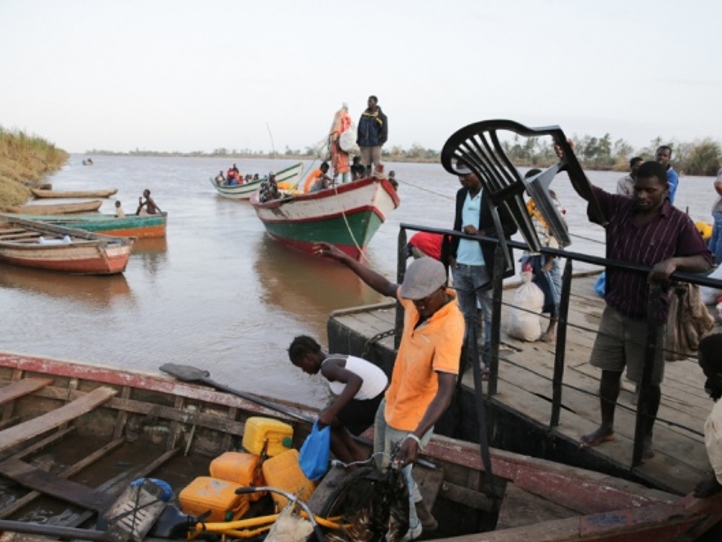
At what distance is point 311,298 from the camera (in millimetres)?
10936

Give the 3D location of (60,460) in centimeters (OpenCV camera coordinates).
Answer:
(-222, 141, 433)

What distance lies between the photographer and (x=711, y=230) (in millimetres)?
7790

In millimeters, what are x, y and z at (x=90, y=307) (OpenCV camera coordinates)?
(-4709, 644, 10161)

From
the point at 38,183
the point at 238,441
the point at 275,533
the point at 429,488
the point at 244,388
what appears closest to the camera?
the point at 275,533

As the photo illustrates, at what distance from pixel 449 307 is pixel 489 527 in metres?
1.47

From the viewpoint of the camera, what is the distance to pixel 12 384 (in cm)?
480

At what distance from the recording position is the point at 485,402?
379 centimetres

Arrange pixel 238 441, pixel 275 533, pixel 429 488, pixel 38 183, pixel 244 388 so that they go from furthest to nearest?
1. pixel 38 183
2. pixel 244 388
3. pixel 238 441
4. pixel 429 488
5. pixel 275 533

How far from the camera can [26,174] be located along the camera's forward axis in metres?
34.4

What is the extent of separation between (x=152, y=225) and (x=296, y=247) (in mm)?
4133

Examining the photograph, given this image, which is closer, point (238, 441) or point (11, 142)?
point (238, 441)

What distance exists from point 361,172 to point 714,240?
7824 mm

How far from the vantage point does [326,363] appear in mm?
3353

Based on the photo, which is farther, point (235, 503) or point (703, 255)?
point (235, 503)

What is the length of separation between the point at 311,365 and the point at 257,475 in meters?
0.74

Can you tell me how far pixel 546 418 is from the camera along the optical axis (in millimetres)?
3473

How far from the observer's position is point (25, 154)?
1522 inches

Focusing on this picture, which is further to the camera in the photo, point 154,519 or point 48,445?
point 48,445

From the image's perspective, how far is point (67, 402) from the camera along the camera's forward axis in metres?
4.75

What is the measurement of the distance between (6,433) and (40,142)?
171 ft

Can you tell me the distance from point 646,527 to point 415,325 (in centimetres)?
128

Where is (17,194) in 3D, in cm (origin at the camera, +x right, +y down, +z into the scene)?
(-1402, -313, 2393)
